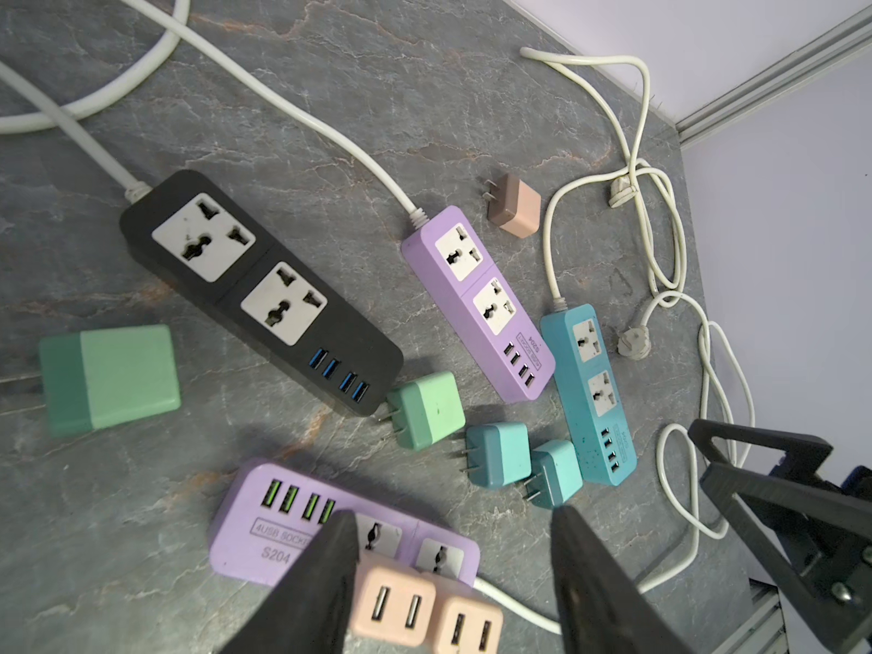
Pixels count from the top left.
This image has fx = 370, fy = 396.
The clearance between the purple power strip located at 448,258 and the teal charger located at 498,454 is 16mm.
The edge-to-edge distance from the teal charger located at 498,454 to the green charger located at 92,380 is 187mm.
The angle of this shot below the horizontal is 57°.
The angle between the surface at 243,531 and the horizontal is 2°.
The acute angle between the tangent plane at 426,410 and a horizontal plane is 1°.
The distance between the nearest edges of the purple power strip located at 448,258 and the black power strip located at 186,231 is 60mm.
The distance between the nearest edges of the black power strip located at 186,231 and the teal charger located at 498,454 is 82mm.
